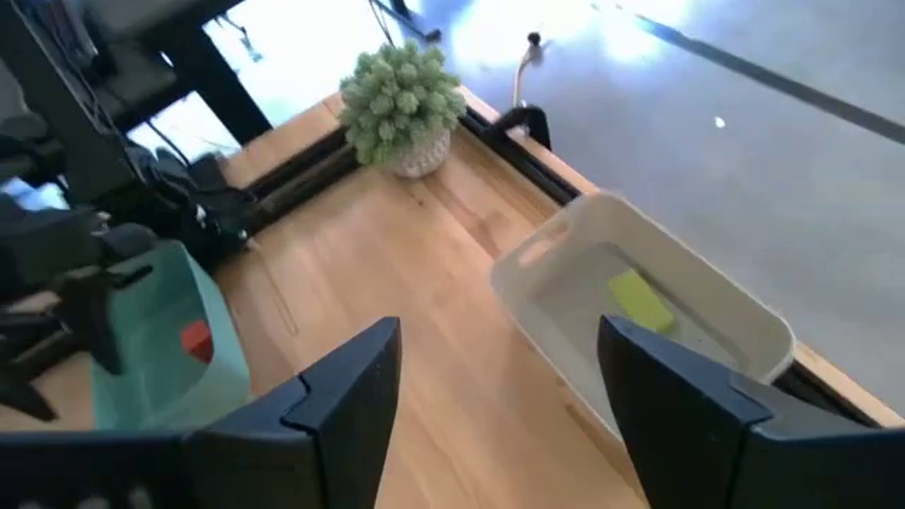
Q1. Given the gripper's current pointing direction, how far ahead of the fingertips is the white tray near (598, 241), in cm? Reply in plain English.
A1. The remaining forward travel before the fingers are even with the white tray near (598, 241) is 32.9 centimetres.

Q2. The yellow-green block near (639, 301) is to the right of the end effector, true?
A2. Yes

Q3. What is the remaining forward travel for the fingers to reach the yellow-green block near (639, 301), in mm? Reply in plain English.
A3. In the gripper's forward direction, the gap from the tips to the yellow-green block near (639, 301) measures 273 millimetres.

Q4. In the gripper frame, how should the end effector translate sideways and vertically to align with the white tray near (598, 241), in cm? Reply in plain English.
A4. To line the gripper up with the white tray near (598, 241) in its own frame, it should move 12.2 centimetres right and 8.9 centimetres down.

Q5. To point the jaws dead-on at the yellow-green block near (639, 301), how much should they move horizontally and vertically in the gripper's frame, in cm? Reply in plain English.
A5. To line the gripper up with the yellow-green block near (639, 301) in its own frame, it should move 14.7 centimetres right and 12.7 centimetres down.

